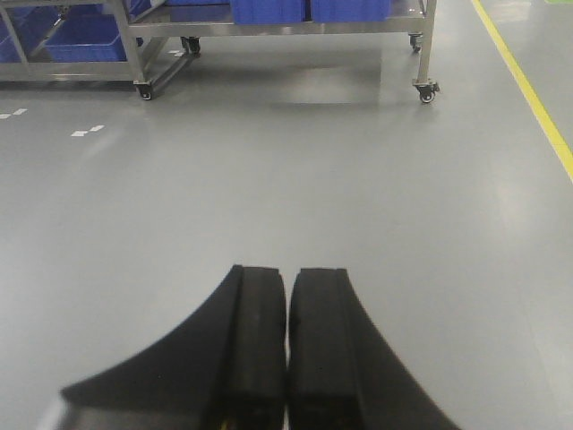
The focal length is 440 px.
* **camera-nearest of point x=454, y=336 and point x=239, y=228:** point x=454, y=336
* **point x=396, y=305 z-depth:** 1.2 m
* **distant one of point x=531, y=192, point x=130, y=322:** point x=531, y=192
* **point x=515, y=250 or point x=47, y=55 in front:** point x=515, y=250
